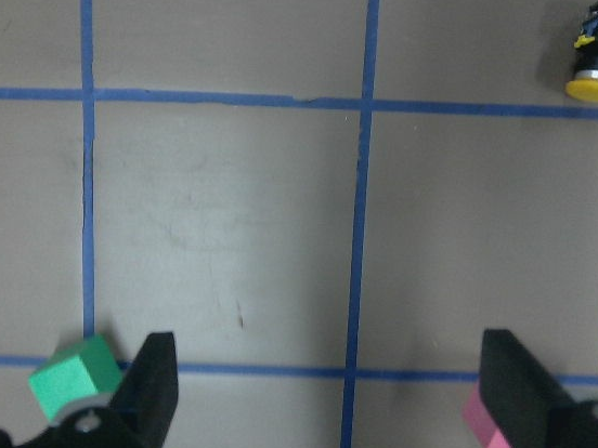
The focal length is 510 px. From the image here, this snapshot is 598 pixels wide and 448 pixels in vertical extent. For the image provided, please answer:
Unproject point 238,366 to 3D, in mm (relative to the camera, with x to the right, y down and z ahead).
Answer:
(-55, 131, 465)

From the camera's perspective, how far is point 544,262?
45.8 cm

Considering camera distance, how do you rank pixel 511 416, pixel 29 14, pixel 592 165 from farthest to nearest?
pixel 592 165 → pixel 29 14 → pixel 511 416

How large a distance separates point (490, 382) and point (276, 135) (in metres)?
0.328

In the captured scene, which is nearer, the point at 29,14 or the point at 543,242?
the point at 29,14

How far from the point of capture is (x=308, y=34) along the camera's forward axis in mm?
425

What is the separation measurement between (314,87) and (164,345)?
0.337m

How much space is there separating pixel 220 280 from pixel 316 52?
0.707ft

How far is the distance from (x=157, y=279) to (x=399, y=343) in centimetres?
22.6

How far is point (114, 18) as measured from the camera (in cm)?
41.9

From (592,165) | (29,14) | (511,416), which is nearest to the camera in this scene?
(511,416)

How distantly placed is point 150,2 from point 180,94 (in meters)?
0.079

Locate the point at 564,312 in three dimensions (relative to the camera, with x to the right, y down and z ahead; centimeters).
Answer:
(24.2, 8.0, 46.4)

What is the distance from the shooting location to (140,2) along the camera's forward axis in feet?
1.371

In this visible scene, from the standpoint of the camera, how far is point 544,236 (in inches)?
17.90

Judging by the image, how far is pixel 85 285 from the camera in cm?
45.1

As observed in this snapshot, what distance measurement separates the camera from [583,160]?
1.466ft

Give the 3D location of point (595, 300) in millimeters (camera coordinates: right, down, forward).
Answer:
(269, 69, 464)

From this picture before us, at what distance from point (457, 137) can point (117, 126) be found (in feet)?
0.964

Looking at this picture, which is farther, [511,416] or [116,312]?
[116,312]

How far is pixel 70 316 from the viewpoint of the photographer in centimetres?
45.4

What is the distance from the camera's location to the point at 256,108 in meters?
0.432
